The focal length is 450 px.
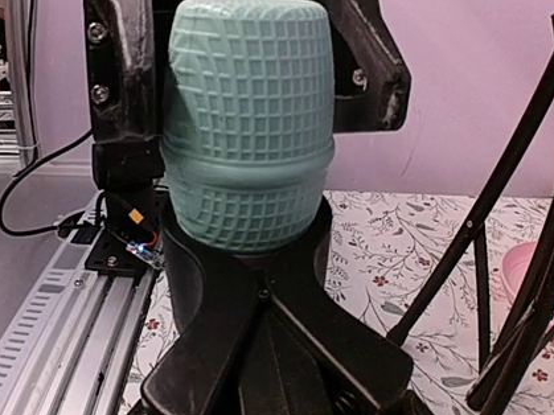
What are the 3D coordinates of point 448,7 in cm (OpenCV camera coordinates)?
(27.8, -31.9, 63.8)

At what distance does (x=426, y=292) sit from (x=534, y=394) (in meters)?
0.153

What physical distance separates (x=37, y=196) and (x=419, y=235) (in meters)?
0.562

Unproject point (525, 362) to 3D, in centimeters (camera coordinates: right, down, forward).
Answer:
(14.0, 8.9, 21.8)

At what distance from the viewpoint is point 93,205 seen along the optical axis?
60.6cm

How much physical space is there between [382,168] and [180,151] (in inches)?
27.60

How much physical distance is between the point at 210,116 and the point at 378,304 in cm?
40.3

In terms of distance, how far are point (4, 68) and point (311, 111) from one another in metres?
1.201

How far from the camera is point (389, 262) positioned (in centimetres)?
53.4

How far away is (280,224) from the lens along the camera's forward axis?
10.9cm

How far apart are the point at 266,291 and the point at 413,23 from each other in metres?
0.671

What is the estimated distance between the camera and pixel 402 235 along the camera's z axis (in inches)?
23.24

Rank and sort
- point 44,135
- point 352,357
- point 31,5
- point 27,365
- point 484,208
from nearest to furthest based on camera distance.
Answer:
point 352,357, point 484,208, point 27,365, point 31,5, point 44,135

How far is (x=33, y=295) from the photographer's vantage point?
16.68 inches

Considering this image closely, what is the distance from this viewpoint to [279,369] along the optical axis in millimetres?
82

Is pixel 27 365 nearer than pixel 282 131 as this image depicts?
No

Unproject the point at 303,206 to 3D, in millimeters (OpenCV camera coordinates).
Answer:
(6, 0, 111)

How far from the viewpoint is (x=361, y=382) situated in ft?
0.252

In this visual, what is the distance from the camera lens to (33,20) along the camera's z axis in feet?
2.047

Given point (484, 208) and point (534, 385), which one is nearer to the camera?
point (484, 208)

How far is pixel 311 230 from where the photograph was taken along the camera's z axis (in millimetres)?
117

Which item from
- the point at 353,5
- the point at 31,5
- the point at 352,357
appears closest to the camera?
the point at 352,357

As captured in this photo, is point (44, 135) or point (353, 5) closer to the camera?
point (353, 5)
